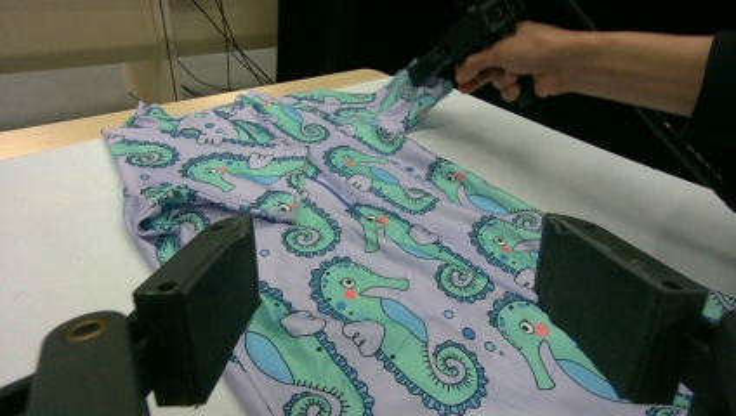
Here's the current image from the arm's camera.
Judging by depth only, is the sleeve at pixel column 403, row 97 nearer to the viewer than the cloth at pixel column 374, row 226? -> no
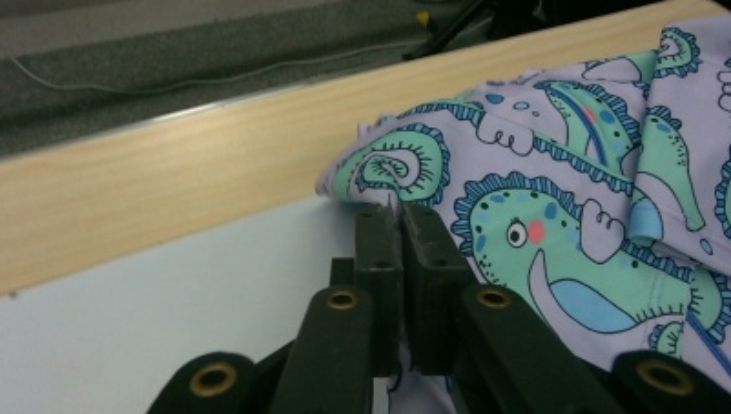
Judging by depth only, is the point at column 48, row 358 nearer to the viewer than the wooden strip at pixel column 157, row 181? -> yes
